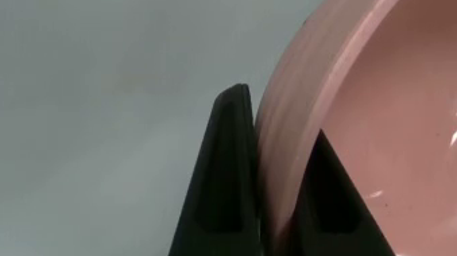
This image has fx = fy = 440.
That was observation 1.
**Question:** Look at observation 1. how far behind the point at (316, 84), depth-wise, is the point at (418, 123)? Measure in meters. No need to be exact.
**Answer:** Approx. 0.07 meters

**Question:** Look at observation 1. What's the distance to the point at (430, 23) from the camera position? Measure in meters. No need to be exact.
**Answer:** Approx. 0.14 meters

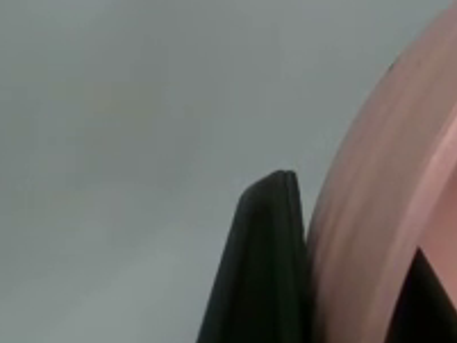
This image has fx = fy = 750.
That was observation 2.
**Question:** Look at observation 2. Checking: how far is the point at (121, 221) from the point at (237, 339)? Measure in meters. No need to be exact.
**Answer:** Approx. 0.16 meters

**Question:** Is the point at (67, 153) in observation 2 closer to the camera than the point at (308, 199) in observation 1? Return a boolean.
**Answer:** False

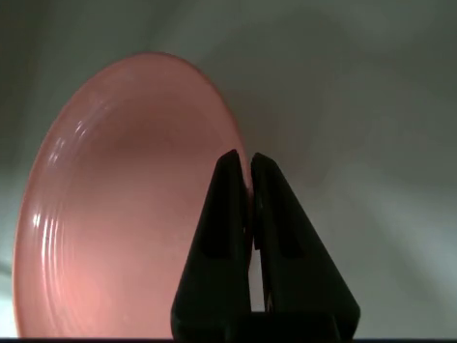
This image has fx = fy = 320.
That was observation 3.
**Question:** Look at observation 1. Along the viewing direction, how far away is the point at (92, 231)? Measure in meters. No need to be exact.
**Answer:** Approx. 0.30 meters

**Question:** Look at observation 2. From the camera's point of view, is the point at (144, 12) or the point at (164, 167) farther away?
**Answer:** The point at (164, 167)

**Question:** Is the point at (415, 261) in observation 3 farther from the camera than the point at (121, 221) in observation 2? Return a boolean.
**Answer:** False

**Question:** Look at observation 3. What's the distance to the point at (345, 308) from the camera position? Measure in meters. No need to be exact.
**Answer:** Approx. 0.07 meters

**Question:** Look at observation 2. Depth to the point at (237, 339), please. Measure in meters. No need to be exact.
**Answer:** Approx. 0.09 meters

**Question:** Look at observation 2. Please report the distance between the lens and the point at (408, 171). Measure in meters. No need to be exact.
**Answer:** Approx. 0.09 meters

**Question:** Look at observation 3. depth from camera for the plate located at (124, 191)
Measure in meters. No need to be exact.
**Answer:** Approx. 0.16 meters

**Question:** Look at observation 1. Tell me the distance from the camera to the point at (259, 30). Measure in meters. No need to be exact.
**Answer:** Approx. 0.26 meters

